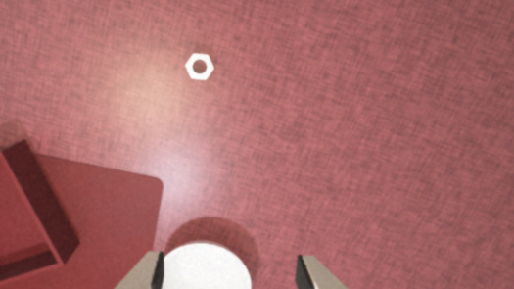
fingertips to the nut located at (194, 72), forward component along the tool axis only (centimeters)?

22.1 centimeters

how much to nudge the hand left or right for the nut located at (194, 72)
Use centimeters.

3.0 centimeters left

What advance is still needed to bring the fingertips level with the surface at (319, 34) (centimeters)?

22.7 centimeters

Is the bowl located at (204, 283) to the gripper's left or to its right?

left

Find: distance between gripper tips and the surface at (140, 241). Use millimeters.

293 millimeters

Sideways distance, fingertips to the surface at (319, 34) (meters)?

0.102 meters right

